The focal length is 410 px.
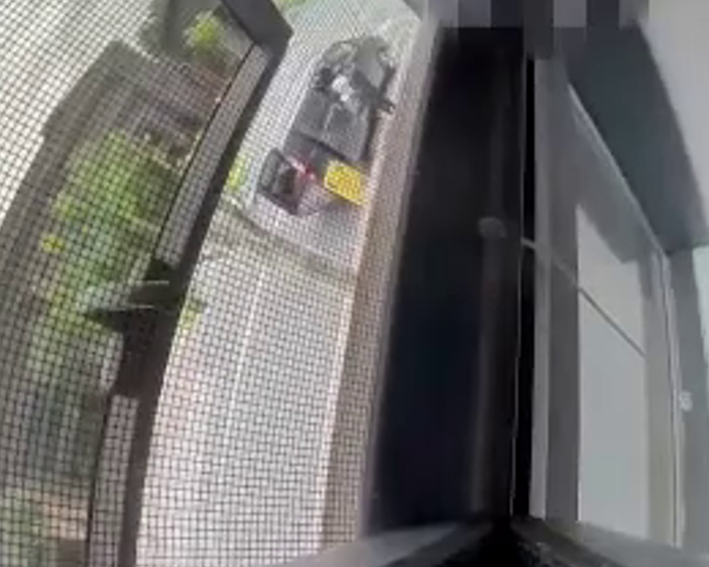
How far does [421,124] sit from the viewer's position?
141mm

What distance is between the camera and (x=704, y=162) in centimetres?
52.0

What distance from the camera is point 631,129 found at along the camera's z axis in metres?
0.529

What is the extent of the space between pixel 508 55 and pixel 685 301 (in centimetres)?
90.7

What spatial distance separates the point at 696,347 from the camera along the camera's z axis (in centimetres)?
67.5

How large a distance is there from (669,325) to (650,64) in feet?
1.976

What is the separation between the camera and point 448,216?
0.427 ft

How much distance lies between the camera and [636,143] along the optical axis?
54.8 centimetres

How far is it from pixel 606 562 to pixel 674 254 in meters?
1.010

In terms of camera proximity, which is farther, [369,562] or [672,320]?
[672,320]

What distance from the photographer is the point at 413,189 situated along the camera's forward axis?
0.134 meters

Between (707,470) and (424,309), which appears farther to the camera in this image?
(707,470)

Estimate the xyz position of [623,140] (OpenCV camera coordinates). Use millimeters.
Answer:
(417, -248, 554)

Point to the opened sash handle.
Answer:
(143, 333)

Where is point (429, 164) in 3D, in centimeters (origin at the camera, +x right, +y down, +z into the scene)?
(2.4, -4.0, 13.6)

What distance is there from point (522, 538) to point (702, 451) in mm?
866

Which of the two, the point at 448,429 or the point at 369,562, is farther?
the point at 448,429

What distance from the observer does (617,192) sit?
630 millimetres
